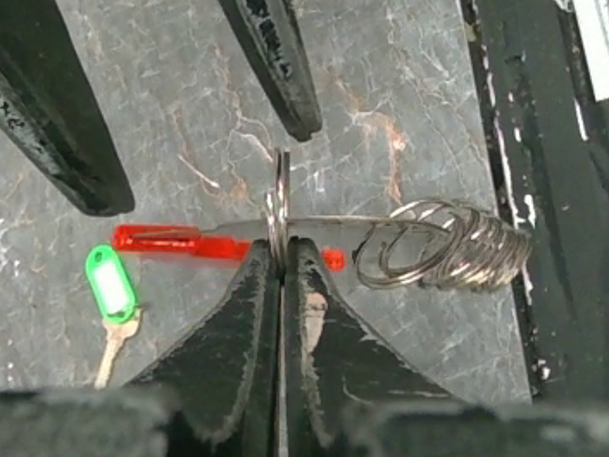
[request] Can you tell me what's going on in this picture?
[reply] A gripper with dark, worn jaws is holding metal rings above a scuffed grey surface, where a bunch of similar rings, a red tool-like object and a key with a green tag are lying.
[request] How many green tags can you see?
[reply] There is one green tag.
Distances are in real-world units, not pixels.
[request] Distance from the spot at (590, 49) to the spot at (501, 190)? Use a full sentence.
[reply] The Euclidean distance from the spot at (501, 190) to the spot at (590, 49) measures 0.082 meters.
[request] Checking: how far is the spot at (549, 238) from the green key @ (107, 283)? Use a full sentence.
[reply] The spot at (549, 238) and the green key @ (107, 283) sit about 0.240 meters from each other.
